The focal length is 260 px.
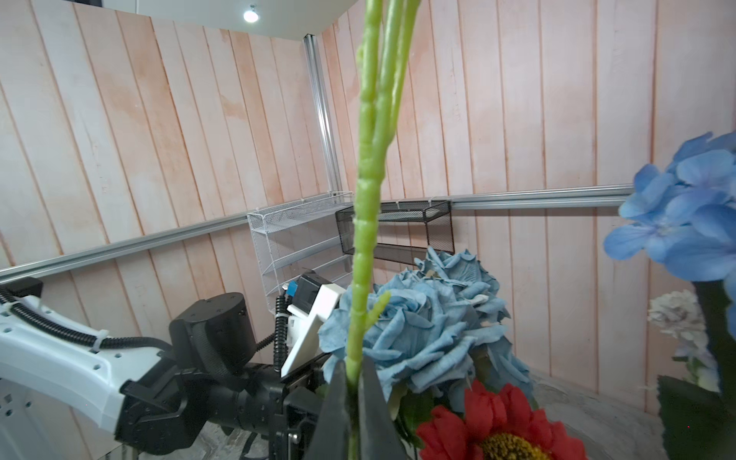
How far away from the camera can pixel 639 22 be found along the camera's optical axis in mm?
391

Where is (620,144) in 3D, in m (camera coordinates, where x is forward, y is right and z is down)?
(0.432, 0.457, -0.128)

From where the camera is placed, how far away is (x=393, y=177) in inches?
31.54

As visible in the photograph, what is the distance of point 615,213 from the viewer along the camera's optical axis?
0.456m

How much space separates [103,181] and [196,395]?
58.3 centimetres

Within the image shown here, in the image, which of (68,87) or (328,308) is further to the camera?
(68,87)

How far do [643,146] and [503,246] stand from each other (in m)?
0.278

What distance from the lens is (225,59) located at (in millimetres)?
745

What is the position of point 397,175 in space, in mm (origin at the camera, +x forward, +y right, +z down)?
(787, 146, -144)

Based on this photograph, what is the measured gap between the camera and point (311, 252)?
85.4 centimetres

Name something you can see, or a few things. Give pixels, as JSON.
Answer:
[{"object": "red bloom", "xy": [498, 429]}]

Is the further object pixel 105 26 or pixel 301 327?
pixel 105 26

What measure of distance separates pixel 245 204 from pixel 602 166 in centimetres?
83.6

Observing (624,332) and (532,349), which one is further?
(532,349)

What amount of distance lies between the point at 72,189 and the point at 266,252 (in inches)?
17.32

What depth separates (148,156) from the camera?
0.636 m

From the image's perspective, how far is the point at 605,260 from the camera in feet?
1.562

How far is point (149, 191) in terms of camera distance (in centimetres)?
64.0
